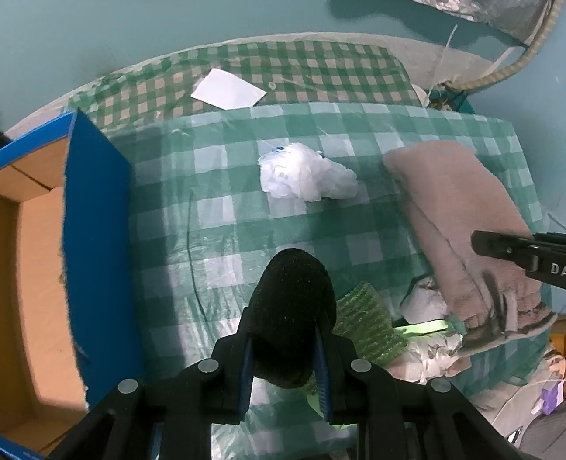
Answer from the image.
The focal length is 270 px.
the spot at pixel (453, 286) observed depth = 18.8 centimeters
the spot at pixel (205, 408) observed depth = 6.1 centimeters
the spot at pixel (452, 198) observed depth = 20.1 centimeters
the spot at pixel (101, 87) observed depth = 62.0 centimeters
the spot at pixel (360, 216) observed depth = 27.2 centimeters
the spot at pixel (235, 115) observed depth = 28.6 centimeters
